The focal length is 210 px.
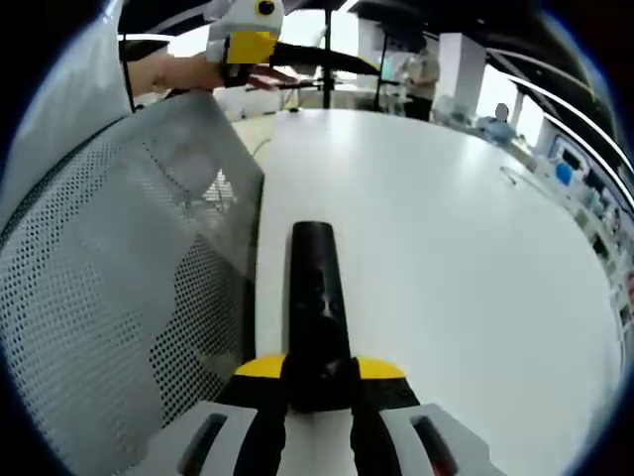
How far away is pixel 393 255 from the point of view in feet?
0.600

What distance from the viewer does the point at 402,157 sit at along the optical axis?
34.0 centimetres

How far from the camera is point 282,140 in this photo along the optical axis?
0.371 meters

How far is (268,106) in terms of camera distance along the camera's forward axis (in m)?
2.877

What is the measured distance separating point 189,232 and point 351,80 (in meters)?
3.353

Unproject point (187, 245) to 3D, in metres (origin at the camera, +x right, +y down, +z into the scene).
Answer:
(-0.125, -0.010, 0.173)

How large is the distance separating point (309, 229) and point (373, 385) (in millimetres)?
126

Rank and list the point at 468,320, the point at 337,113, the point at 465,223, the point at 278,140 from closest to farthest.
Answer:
the point at 468,320
the point at 465,223
the point at 278,140
the point at 337,113

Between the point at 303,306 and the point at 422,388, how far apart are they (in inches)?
3.92

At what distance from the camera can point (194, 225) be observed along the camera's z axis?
18.5 cm

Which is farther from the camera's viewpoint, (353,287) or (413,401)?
(353,287)

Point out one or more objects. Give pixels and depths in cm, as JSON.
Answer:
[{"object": "black remote", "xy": [317, 297], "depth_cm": 12.9}]

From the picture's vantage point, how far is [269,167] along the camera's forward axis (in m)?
0.289

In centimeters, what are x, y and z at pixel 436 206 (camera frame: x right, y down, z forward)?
(15.5, -6.4, 23.9)

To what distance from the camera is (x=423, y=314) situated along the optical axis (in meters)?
0.145

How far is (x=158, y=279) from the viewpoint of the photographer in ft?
0.440

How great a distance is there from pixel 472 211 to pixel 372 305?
0.228 meters

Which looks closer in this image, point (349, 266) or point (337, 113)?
point (349, 266)
